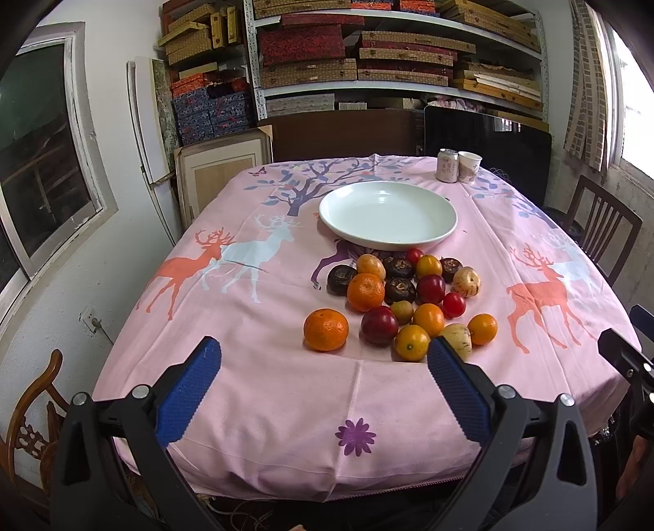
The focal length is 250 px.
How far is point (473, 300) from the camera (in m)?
0.292
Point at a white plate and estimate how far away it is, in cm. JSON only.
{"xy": [378, 214], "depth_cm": 47.3}
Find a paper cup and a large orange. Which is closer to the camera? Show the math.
Paper cup: at (469, 161), depth ≈ 56.6 cm
Large orange: at (325, 327), depth ≈ 24.4 cm
Depths: 24.4 < 56.6
Closer: large orange
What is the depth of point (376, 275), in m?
0.309
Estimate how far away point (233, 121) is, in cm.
129.4
